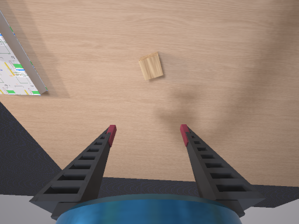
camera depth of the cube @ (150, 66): 281mm
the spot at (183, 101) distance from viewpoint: 400mm
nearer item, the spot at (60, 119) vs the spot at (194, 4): The spot at (194, 4)
